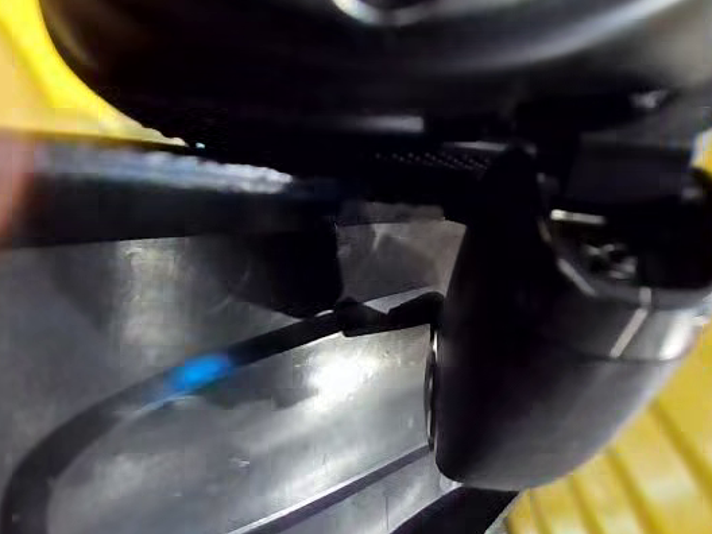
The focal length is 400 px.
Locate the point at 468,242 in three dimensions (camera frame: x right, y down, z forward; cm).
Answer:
(1.7, -0.4, 6.2)

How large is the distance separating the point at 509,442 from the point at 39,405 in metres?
0.09

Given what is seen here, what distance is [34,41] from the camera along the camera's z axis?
79 mm

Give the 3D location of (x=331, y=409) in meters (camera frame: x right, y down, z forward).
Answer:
(-0.007, 0.042, 0.119)

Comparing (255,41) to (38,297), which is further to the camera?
(38,297)

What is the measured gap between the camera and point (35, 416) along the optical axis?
7.6 cm

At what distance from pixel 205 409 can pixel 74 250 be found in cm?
4.6

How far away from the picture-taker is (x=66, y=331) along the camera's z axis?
72 mm

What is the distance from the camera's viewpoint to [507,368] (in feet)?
0.19

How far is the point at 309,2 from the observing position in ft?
0.12

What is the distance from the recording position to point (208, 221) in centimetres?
7.0

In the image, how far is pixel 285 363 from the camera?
10.6cm

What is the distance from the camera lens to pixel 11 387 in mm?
72

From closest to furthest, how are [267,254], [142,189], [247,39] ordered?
[247,39]
[142,189]
[267,254]

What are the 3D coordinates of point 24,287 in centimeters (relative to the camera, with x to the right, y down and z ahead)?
(-5.2, 0.3, 6.6)

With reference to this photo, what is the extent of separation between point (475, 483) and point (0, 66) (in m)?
0.12

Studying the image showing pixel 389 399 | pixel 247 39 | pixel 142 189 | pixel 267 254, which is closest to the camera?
pixel 247 39

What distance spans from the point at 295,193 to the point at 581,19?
4.8cm

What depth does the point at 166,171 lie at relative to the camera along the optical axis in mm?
63

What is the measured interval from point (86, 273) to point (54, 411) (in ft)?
0.10

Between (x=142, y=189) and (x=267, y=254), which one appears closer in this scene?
(x=142, y=189)

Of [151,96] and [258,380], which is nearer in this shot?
[151,96]
